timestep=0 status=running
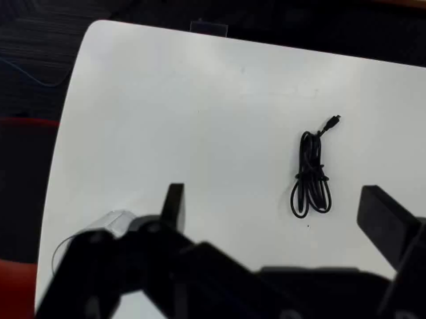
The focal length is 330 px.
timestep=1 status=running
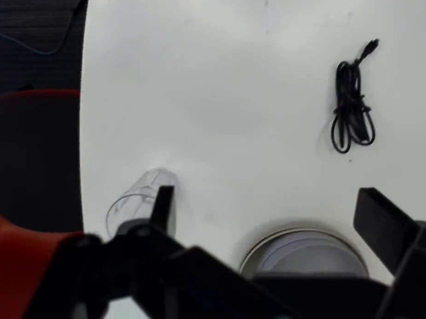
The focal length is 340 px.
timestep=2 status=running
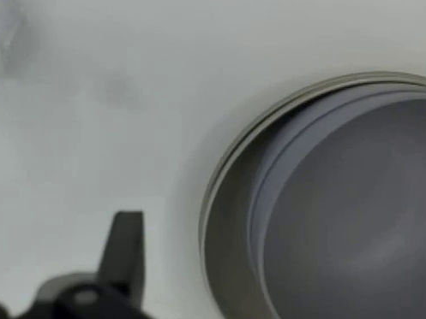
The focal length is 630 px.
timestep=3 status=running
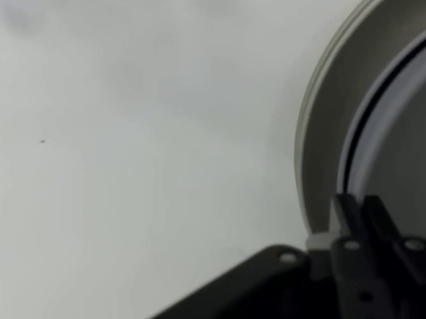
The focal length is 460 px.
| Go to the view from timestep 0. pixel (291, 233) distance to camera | 56 cm |
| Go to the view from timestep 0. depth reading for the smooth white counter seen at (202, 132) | 55 cm |
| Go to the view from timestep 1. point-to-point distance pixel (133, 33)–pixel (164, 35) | 5 cm |
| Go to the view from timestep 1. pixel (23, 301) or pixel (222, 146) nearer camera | pixel (222, 146) |
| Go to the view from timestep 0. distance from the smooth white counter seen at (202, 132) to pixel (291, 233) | 23 cm |
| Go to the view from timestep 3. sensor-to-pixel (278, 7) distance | 26 cm |
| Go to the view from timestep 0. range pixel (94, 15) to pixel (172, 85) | 105 cm |
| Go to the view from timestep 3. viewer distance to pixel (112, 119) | 30 cm |
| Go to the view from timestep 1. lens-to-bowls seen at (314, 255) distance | 51 cm |
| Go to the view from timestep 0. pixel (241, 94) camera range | 54 cm |
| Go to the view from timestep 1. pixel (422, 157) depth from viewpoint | 56 cm |
